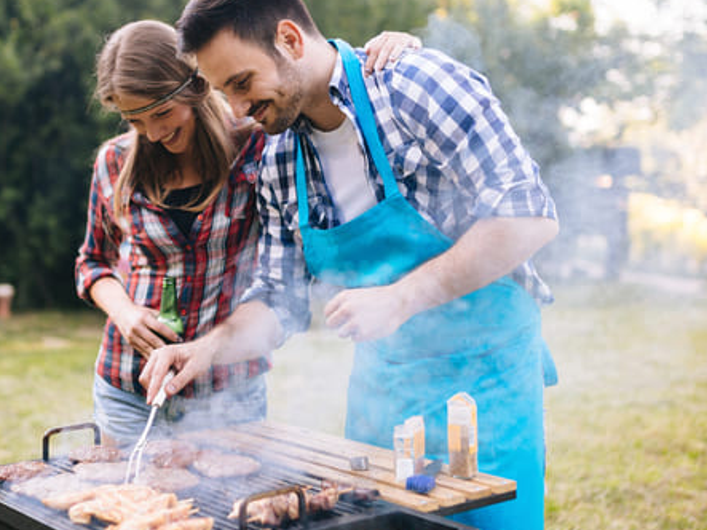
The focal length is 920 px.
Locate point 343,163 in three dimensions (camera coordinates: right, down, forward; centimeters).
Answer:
(-3, -25, 231)

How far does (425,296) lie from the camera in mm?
2066

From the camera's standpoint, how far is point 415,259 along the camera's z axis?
2.28m

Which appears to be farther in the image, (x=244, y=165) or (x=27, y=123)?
(x=27, y=123)

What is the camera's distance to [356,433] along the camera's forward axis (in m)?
2.57

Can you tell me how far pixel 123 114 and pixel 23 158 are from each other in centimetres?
1012

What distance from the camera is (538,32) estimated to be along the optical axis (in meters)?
15.4

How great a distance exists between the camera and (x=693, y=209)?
19.5 m

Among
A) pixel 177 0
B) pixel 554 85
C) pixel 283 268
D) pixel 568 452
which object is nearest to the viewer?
pixel 283 268

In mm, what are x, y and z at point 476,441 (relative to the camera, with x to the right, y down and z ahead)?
(265, 387, 2122)

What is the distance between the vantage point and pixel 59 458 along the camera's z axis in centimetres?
234

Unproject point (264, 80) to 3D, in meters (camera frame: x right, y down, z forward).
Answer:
(-0.21, -0.42, 2.10)

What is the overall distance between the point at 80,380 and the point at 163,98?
561 centimetres

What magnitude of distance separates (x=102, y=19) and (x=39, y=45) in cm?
89

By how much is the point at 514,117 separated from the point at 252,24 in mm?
13651

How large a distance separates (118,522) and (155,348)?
2.41 ft

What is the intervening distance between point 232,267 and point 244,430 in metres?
0.47

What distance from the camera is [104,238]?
2.84 m

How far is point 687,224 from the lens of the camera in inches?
743

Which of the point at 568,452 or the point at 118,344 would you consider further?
the point at 568,452

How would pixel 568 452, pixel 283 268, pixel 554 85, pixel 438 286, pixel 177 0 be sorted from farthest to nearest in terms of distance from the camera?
pixel 554 85
pixel 177 0
pixel 568 452
pixel 283 268
pixel 438 286

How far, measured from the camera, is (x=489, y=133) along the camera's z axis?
2.05 meters
